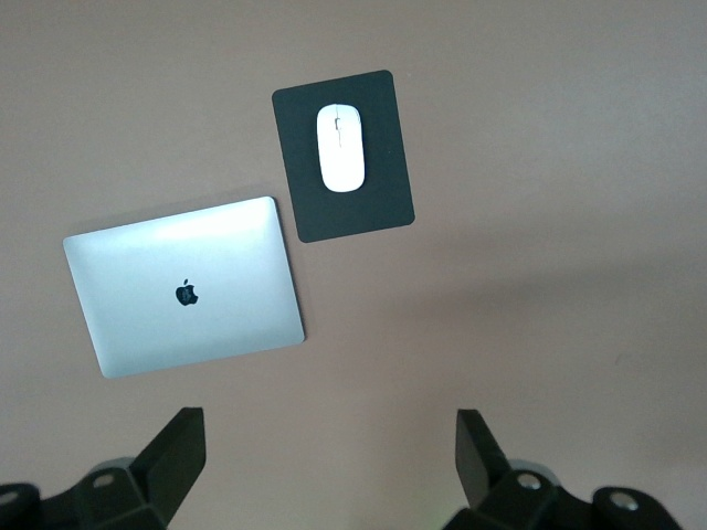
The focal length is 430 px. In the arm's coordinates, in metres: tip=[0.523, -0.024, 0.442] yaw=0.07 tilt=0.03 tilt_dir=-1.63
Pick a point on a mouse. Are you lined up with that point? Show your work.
Mouse: at (339, 137)
Going straight down, the gripper lands at: (351, 278)
Gap right in the picture ≈ -0.010 m
Gap up in the picture ≈ 0.187 m
Picture right, in the arm's axes = (cos(yaw), sin(yaw)) = (cos(0.07), sin(0.07)) = (0.998, 0.070)
Picture up, in the arm's axes = (-sin(yaw), cos(yaw)) = (-0.070, 0.998)
Move = gap right * picture right + gap up * picture up = -0.010 * (0.998, 0.070) + 0.187 * (-0.070, 0.998) = (-0.023, 0.186) m
Target = tip + move = (0.523, -0.024) + (-0.023, 0.186) = (0.500, 0.162) m
Distance to move = sqrt((-0.023)^2 + 0.186^2) = 0.187 m
Lined up (within 0.02 m)? 0.187 >= 0.02, so no
